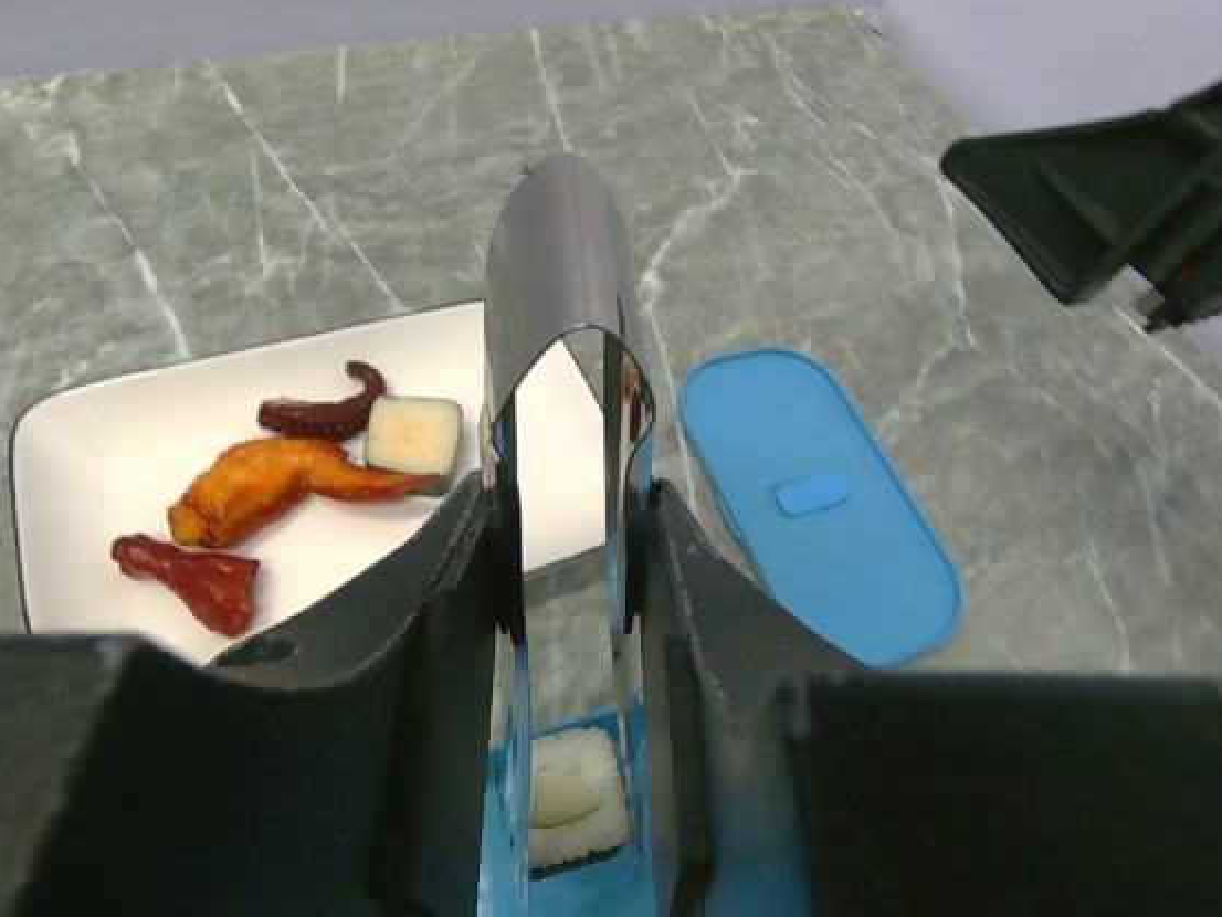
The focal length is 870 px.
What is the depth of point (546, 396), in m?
0.439
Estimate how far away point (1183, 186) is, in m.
0.259
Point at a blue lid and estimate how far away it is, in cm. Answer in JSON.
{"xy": [834, 535], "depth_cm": 44.4}
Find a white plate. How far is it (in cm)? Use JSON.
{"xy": [109, 451], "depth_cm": 37.7}
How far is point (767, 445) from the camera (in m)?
0.470
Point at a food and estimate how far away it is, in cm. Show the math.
Location: (211, 584)
Edge pixels: (122, 571), (254, 600)
Apparent size = √((254 − 122)² + (600 − 571)²) = 135 px
Actual size ≈ 5.5 cm
Distance = focal length × actual size ÷ apparent size = 870 × 5.5 ÷ 135 = 35.4 cm
